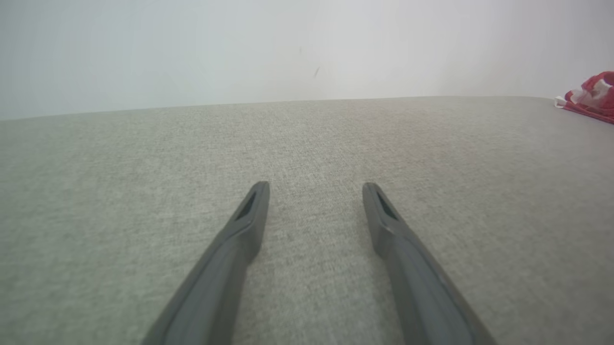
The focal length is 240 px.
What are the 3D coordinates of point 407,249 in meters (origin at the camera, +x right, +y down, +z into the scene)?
(0.032, 0.021, 0.073)

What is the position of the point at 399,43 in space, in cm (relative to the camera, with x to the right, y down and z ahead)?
(18.9, -28.3, 46.1)

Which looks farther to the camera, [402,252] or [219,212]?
[219,212]

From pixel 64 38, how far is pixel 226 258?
0.448 m

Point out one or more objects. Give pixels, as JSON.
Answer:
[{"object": "garment", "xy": [592, 96]}]

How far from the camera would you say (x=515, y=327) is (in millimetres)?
69

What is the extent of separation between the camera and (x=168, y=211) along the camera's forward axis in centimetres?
9.6

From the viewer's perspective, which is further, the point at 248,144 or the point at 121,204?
the point at 248,144

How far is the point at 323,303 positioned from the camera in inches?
2.92

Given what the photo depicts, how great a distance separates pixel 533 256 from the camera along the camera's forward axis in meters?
0.093

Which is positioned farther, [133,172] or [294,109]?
[294,109]

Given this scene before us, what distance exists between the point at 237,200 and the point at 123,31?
385 millimetres

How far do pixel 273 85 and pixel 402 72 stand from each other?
28.7 cm

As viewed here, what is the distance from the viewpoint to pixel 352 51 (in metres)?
0.441

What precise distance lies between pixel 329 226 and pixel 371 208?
20 millimetres

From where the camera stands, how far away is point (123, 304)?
0.068 metres

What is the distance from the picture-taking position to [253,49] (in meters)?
0.386

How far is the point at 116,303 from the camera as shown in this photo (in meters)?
0.067
